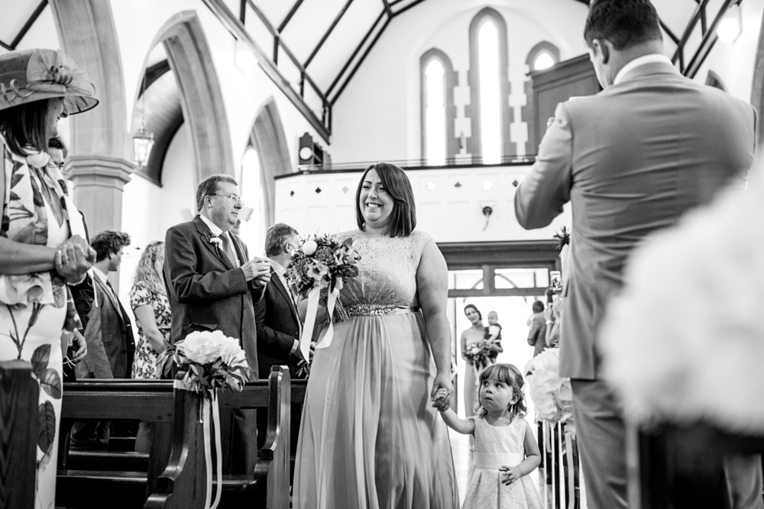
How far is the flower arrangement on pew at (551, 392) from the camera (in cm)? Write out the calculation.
Edges: (550, 347), (571, 427)
True size ≈ 27.6 cm
Size in pixels = sqrt((571 - 550)^2 + (427 - 347)^2) = 83 px
Focal length ≈ 780 px
Depth = focal length * true size / size in pixels = 780 * 27.6 / 83 = 259.4 cm
